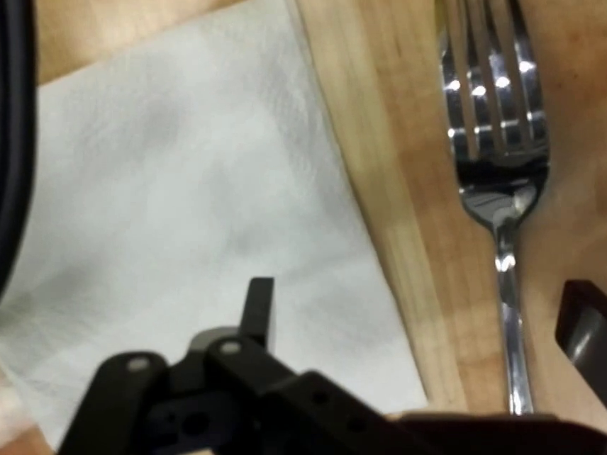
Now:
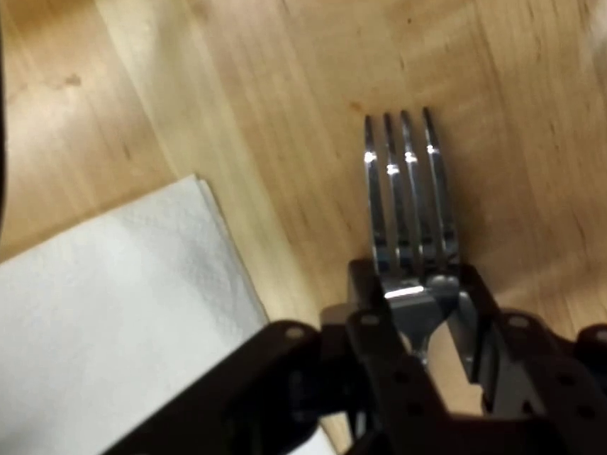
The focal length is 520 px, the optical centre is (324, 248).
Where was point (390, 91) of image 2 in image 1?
out of view
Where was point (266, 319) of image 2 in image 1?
[342, 161]
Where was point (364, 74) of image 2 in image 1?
out of view
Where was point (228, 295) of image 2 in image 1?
[305, 129]
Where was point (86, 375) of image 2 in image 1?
[149, 209]
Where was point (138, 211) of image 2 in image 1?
[218, 22]
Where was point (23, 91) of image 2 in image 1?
out of view
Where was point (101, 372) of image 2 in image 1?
[163, 207]
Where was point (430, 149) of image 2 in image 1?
moved
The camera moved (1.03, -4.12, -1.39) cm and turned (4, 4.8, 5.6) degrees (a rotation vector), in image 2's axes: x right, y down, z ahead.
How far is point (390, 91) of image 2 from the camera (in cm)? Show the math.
Same point in image 1: out of view, so can't triangulate
Depth by eye ≈ 16.0 cm
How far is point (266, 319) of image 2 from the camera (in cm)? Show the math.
Same point in image 1: (342, 161)
Lens distortion: small
With the camera's turn undone = (342, 161) rotated by (-4, -4.8, -5.6) degrees = (292, 199)
Parallax in y = 199 - 319 = -120 px
Pixels from centre = 199 - 248 = -49 px
Depth = (focal length · move down - pixels from centre · move ahead) / parallax = (520 · (-4.12) - (-49) · (-1.39)) / (-120) = (-2142.4 - 68.11) / (-120) = -2210.51 / (-120) = 18.4 cm
